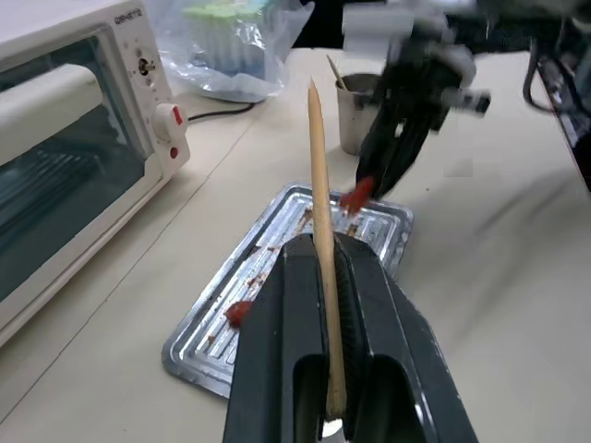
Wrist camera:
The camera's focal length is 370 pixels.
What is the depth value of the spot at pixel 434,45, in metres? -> Approximately 0.239m.
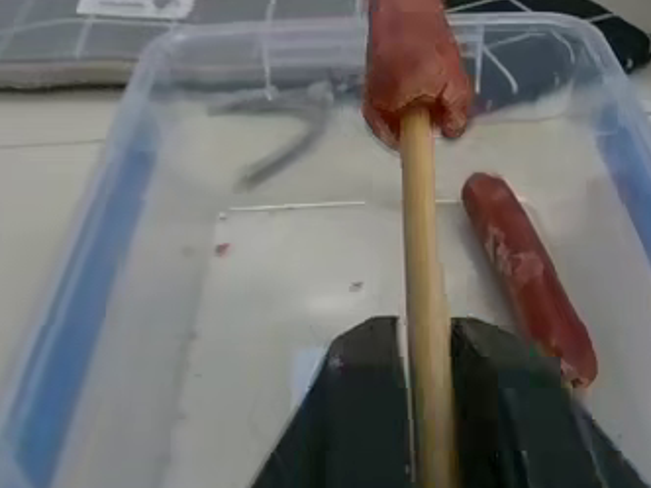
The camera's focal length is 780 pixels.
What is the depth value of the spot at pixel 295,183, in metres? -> Approximately 0.272m.
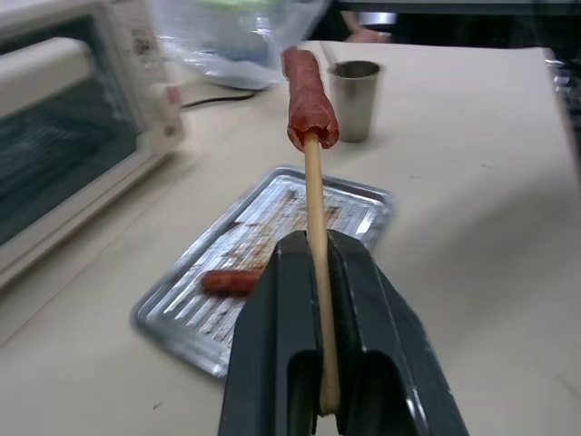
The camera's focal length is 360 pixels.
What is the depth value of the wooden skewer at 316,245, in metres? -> Approximately 0.087m.
